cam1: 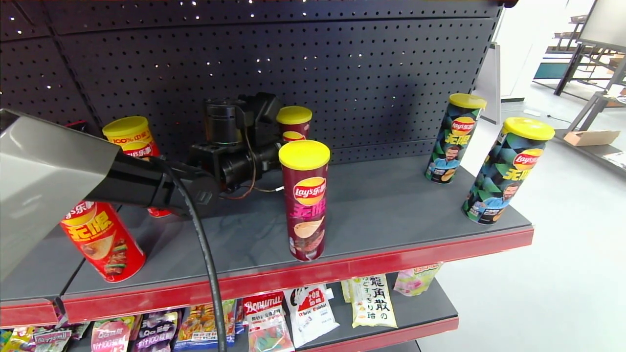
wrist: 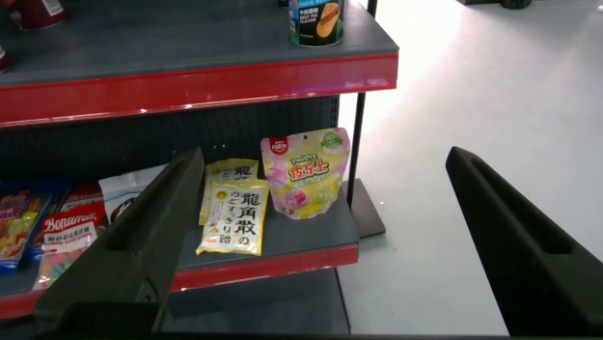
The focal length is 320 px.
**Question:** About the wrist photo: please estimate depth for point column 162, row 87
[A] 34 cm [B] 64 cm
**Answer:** A

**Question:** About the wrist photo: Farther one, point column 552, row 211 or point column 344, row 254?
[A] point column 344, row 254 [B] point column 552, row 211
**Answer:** B

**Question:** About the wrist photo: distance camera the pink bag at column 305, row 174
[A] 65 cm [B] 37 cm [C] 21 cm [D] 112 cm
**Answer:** A

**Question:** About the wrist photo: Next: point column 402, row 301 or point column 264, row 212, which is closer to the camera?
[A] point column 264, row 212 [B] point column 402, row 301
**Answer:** A

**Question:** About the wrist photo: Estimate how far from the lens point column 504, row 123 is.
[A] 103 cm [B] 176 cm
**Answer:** B

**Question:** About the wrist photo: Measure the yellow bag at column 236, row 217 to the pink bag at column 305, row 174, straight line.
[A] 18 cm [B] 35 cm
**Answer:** A

